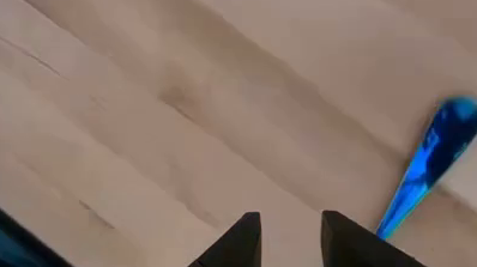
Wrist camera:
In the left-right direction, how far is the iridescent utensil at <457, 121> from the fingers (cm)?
6.4 centimeters to the right
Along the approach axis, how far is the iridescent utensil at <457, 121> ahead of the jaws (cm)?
approximately 4.6 centimeters
